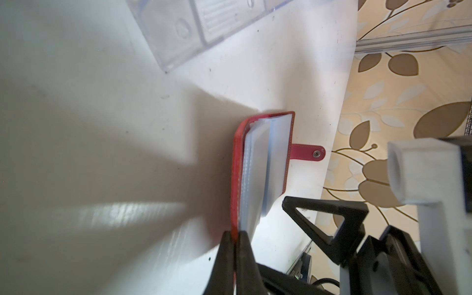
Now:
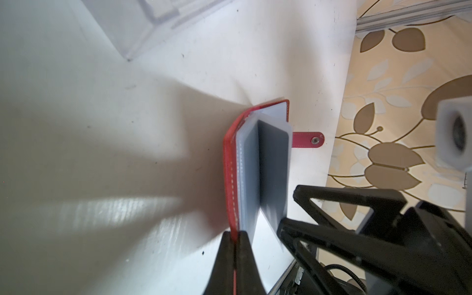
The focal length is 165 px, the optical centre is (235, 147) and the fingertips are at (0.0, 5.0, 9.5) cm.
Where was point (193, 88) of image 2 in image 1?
[215, 99]
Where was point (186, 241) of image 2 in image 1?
[189, 247]
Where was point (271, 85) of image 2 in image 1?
[280, 99]
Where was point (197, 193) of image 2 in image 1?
[204, 200]
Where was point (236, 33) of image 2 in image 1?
[256, 51]
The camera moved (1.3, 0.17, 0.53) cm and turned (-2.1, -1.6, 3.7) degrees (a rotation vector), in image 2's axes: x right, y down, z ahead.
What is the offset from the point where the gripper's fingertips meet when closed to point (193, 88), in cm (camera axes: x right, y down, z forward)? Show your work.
In image 1: (215, 99)
Lens distortion: small
With the camera's turn undone = (215, 99) rotated by (2.1, 1.6, -3.7) degrees = (216, 94)
Disparity in x = 216 - 193 = 23 px
Pixels from centre = 216 - 235 = -19 px
Depth = (focal length * move right - pixels from centre * move ahead) / disparity = (165 * 1.3 - (-19) * 0.53) / 23 = (214.5 - (-10.07)) / 23 = 224.57 / 23 = 9.8 cm
Right of the camera ≈ -2.5 cm
Down from the camera ≈ -3.2 cm
From the fingertips = (right, down, depth) - fingertips = (-2.5, -3.2, 9.8) - (0.0, 5.0, 9.5) = (-2.5, -8.2, 0.3) cm
Between the fingers? no
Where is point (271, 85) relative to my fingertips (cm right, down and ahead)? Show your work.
In image 1: (280, 99)
Lens distortion: small
With the camera's turn undone = (280, 99) rotated by (2.1, 1.6, -3.7) degrees = (282, 89)
Disparity in x = 282 - 271 = 11 px
Pixels from centre = 282 - 235 = 47 px
Depth = (focal length * move right - pixels from centre * move ahead) / disparity = (165 * 1.3 - 47 * 0.53) / 11 = (214.5 - 24.91) / 11 = 189.59 / 11 = 17.2 cm
Right of the camera ≈ 3.7 cm
Down from the camera ≈ -6.1 cm
From the fingertips = (right, down, depth) - fingertips = (3.7, -6.1, 17.2) - (0.0, 5.0, 9.5) = (3.7, -11.1, 7.7) cm
Between the fingers? no
